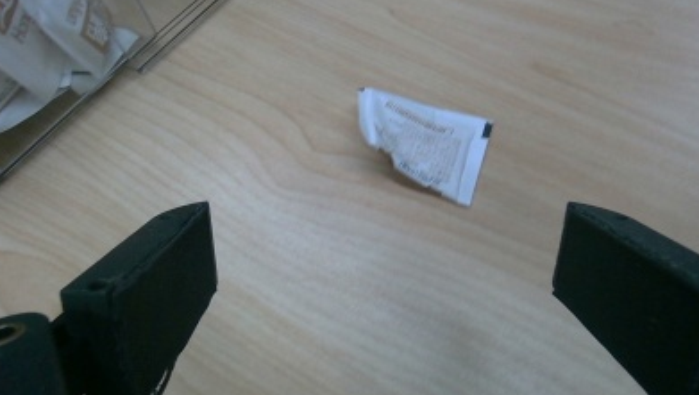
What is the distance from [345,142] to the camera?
0.628 ft

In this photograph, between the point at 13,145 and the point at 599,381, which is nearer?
the point at 599,381

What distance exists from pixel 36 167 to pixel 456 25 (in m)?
0.24

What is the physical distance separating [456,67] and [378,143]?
80 mm

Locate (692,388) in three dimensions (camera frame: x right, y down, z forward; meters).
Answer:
(0.056, 0.031, 0.063)

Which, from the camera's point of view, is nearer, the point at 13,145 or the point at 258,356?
the point at 258,356

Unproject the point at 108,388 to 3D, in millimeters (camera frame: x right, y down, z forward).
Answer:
(-38, 31, 62)

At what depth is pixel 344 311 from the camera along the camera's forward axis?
0.15 m

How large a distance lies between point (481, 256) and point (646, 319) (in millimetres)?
90

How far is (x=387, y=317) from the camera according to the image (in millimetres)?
151

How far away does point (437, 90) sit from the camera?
20.4 centimetres

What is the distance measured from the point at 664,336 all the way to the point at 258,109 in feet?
0.61

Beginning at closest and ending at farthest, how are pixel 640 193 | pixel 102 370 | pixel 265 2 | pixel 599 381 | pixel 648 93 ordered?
pixel 102 370
pixel 599 381
pixel 640 193
pixel 648 93
pixel 265 2

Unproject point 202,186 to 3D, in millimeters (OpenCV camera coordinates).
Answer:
(-69, -5, 184)

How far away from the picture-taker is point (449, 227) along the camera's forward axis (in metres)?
0.17

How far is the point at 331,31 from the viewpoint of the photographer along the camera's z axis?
0.23 metres

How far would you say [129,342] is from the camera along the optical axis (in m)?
0.06

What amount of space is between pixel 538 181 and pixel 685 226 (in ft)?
0.20

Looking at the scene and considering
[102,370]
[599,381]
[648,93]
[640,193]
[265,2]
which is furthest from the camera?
[265,2]

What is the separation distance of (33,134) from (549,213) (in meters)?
0.25

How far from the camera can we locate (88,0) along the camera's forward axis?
206 mm

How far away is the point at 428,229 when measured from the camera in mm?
167

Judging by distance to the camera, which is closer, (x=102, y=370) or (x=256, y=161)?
(x=102, y=370)
